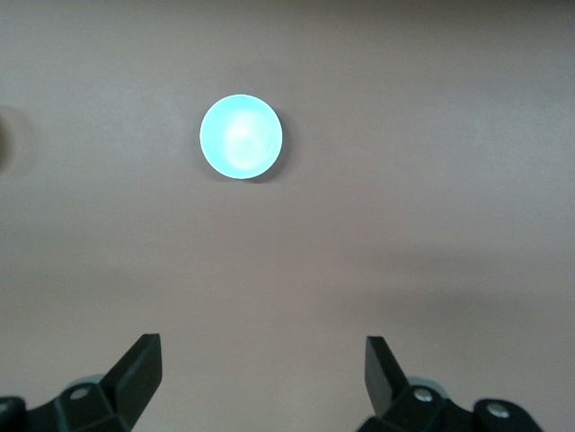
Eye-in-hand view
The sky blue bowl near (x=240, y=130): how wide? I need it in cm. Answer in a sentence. The width of the sky blue bowl near (x=240, y=130) is 12.2 centimeters.
